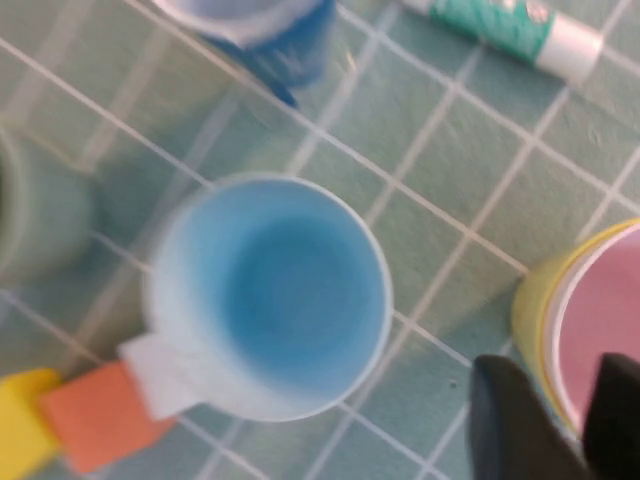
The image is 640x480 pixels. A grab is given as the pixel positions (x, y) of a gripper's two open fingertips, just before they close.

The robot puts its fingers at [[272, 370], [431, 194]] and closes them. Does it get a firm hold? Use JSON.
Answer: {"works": false, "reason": "finger_hits_object"}

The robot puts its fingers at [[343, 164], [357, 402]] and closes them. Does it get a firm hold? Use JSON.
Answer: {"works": true}

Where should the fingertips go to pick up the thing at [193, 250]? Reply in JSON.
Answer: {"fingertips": [[154, 348], [403, 312]]}

